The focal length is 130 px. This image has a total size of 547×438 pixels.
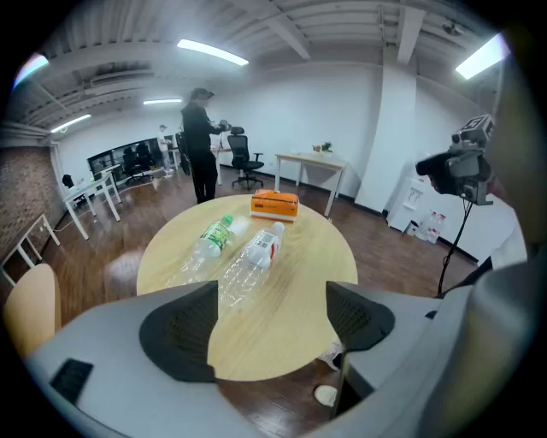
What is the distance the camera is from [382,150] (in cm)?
148.2

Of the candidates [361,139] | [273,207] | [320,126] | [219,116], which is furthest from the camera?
[219,116]

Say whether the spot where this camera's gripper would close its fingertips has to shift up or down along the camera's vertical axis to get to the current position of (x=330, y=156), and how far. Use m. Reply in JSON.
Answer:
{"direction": "up", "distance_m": 1.167}

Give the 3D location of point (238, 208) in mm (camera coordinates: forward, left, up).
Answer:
(478, 132, 32)

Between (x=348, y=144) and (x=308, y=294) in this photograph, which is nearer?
(x=308, y=294)

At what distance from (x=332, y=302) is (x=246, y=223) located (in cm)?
34.8

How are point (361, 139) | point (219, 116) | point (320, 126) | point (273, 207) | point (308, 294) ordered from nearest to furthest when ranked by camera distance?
point (308, 294), point (273, 207), point (361, 139), point (320, 126), point (219, 116)

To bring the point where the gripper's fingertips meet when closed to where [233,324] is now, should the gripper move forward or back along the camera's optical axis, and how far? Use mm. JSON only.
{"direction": "forward", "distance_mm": 59}

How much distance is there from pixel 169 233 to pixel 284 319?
38.5 cm

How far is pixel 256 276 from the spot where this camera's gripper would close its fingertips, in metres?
0.164

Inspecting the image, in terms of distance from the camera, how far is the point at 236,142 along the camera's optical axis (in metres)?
2.327

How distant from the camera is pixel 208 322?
65 mm

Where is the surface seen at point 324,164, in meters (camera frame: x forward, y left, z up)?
(1.521, -0.657, 0.665)

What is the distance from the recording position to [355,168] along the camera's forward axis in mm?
2042

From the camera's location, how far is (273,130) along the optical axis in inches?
101.63

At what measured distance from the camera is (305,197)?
7.792ft

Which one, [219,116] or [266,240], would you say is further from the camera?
[219,116]

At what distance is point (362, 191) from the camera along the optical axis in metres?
1.933

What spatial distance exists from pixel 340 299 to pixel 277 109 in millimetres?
3223

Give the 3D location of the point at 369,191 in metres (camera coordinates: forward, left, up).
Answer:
(1.866, -1.635, 0.431)

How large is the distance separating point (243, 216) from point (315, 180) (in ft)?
8.378

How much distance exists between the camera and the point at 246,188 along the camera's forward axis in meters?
2.561

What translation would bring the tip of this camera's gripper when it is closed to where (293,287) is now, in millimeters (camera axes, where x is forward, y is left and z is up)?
(126, -33, -86)

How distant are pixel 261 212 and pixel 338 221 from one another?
165.0 centimetres

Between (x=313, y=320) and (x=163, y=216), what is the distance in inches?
85.59

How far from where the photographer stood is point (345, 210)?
6.713 feet

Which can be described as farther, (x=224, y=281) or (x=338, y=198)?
(x=338, y=198)
